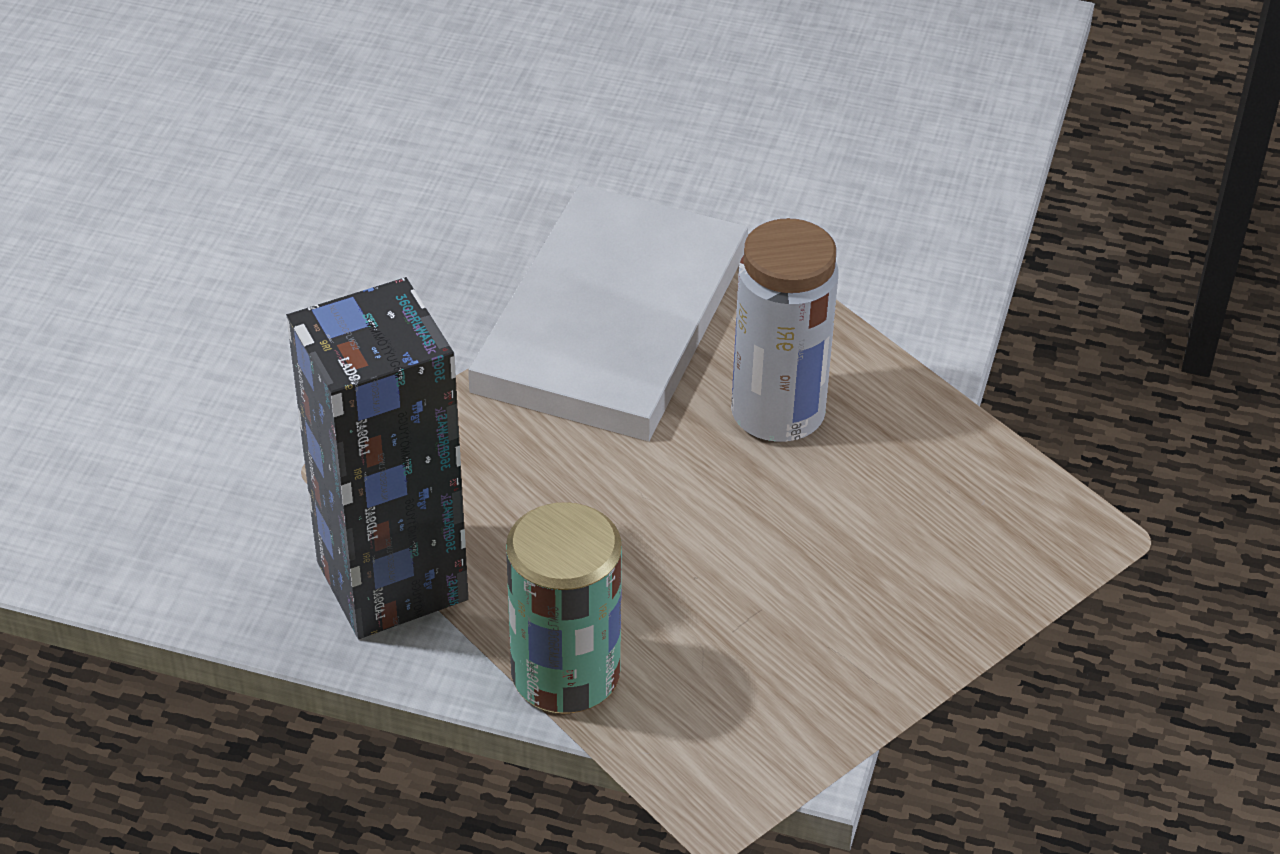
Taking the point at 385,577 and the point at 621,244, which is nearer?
the point at 385,577

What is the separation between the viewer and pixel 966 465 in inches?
63.00

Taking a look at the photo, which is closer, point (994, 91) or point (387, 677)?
point (387, 677)

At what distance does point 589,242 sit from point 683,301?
0.292ft

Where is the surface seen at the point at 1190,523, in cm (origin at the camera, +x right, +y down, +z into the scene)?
(63.7, 11.2, 281.7)

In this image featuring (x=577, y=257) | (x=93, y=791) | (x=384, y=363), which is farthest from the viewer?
(x=93, y=791)

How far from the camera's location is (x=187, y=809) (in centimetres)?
251.9

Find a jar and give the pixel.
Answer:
(784,329)

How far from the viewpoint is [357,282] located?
1.717 m

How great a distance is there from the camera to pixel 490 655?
1.483 meters

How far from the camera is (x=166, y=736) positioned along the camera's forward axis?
2584mm

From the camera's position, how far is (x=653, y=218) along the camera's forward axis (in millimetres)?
1733

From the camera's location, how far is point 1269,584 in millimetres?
2753

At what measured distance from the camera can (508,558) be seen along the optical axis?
1.382 m

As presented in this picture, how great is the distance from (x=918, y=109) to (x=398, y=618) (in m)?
0.630

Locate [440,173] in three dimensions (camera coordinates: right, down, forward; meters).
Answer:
(-0.148, -0.188, 1.802)

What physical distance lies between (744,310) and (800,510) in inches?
5.35

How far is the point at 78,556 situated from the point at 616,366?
1.219ft
